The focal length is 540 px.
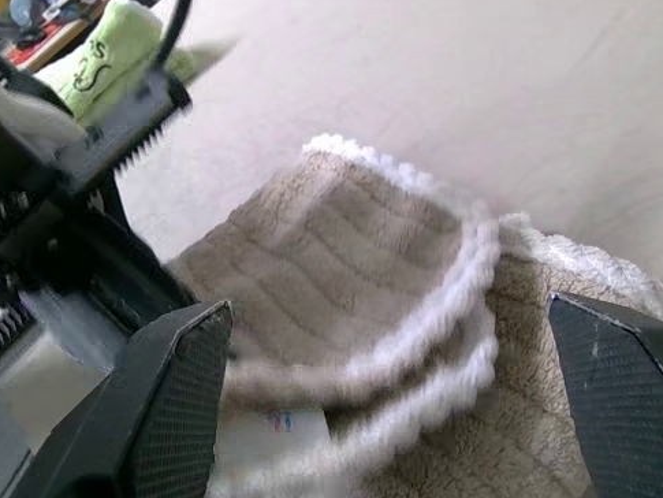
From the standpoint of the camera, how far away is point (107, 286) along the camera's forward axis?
145mm

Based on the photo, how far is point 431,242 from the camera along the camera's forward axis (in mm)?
191

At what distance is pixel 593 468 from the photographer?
0.08 m

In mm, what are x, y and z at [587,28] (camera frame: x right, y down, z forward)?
(121, -105, 258)

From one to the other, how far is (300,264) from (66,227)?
0.09m

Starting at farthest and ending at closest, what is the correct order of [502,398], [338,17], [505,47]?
[338,17]
[505,47]
[502,398]

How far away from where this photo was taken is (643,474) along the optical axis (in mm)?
70

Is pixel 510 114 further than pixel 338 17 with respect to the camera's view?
No

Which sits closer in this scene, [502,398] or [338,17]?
[502,398]

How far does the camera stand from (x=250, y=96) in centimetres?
39.0

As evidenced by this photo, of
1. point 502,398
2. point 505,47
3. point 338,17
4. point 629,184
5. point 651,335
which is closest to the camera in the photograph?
point 651,335

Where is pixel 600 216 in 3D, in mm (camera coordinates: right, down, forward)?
(92, -11, 184)

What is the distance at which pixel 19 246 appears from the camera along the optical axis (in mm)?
144

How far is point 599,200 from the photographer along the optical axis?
0.623ft

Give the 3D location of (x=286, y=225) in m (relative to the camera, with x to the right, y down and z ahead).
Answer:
(-0.018, -0.010, 0.224)

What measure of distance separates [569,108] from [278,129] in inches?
6.82

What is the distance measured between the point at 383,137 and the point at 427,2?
13.5 centimetres

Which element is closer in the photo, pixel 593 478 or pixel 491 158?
pixel 593 478

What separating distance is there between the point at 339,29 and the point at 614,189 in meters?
0.26

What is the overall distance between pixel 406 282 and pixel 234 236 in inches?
3.35

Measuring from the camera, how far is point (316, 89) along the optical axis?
34.9 centimetres

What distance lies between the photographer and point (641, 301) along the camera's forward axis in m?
0.14

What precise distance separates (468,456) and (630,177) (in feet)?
0.40
